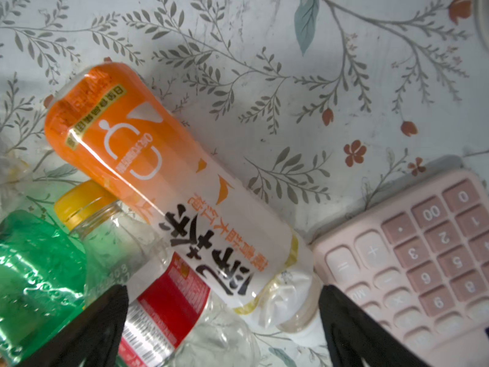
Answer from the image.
The lateral correction needed for the green bottle is to the left.
With respect to the fingers, the pink calculator is located on the right.
For the fingertips to be even with the green bottle, the arm must advance 2.6 centimetres.
The approach-axis offset between the TCP and the pink calculator is 3.6 centimetres.
